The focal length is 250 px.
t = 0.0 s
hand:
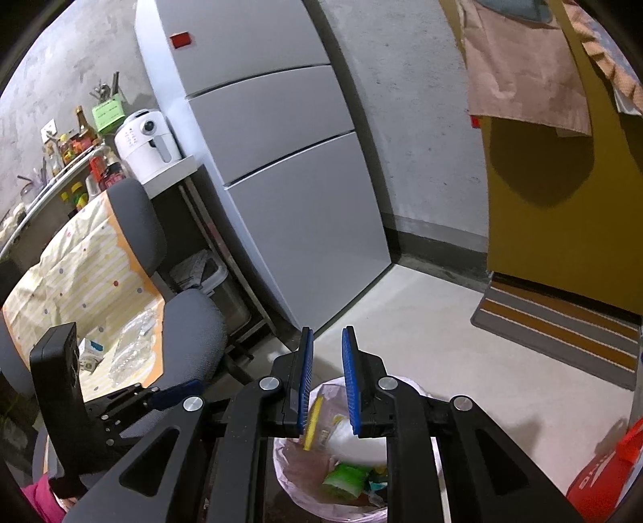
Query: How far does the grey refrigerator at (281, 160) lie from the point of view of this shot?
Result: 64.8 centimeters
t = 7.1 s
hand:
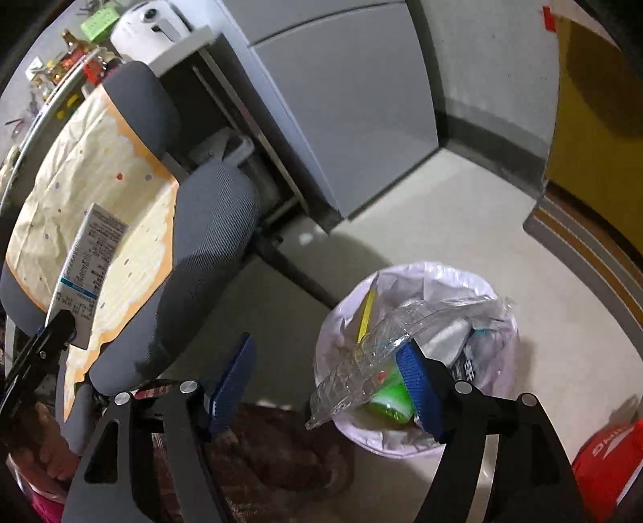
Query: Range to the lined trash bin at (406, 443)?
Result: 25.3 centimeters
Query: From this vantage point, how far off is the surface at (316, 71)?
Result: 43.0 centimeters
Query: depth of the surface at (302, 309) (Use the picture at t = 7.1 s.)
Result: 73.0 centimeters
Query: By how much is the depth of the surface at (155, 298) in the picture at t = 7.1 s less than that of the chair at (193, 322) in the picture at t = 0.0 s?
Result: 14.3 centimeters
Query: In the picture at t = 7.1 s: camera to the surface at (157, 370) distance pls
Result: 23.2 centimeters
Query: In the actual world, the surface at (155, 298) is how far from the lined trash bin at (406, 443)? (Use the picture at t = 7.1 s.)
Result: 36.0 centimeters
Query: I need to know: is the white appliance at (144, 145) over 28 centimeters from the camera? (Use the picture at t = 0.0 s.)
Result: yes
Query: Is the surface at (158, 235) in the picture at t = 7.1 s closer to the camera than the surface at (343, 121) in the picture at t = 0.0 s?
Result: yes
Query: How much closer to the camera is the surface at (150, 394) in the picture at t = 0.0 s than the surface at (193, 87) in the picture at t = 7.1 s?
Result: 49.9 centimeters
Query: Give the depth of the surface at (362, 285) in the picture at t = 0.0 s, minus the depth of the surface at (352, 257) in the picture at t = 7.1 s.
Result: 25.0 centimeters
